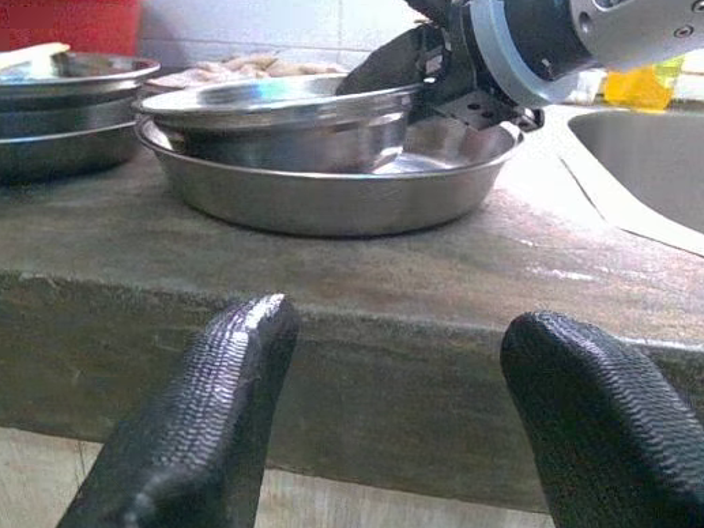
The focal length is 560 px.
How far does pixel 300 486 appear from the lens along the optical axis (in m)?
0.243

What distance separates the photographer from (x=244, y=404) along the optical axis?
68 mm

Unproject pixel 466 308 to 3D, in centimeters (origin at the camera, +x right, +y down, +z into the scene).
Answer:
(3.8, 1.5, 18.1)

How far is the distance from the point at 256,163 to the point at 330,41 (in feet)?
1.698

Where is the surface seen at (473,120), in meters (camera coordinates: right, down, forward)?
(0.055, -0.066, 0.251)

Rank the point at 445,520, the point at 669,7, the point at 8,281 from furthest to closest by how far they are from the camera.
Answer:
the point at 445,520
the point at 8,281
the point at 669,7

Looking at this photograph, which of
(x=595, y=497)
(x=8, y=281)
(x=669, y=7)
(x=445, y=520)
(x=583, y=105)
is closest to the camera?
(x=595, y=497)

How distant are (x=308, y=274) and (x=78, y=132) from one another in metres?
0.148

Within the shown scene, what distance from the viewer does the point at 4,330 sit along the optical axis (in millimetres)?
207

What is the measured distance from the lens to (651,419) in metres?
0.063

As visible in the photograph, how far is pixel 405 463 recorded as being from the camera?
20.0cm

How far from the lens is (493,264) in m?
0.214

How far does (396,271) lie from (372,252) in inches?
0.73

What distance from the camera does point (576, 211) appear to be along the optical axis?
0.276 meters

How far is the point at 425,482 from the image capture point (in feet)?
0.663

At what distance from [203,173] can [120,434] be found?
174mm

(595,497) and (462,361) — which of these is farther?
(462,361)

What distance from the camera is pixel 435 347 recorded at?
0.175m

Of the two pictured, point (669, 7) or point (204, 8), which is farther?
point (204, 8)

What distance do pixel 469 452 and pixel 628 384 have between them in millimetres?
133

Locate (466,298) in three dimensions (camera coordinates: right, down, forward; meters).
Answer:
(0.039, 0.012, 0.187)

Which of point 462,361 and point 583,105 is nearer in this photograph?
point 462,361

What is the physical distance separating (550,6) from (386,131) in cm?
7.9
